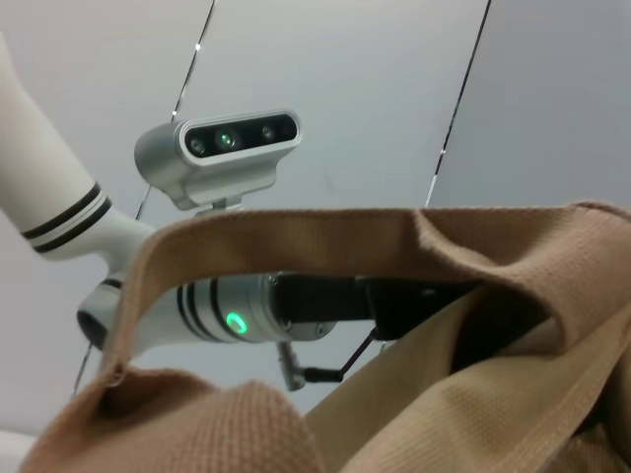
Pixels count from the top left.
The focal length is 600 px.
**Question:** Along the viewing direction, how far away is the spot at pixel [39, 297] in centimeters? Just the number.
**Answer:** 73.1

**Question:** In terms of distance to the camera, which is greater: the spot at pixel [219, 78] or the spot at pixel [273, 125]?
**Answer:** spot at pixel [219, 78]

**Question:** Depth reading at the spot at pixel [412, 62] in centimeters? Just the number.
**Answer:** 91.3

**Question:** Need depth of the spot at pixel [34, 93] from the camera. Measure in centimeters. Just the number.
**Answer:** 72.1

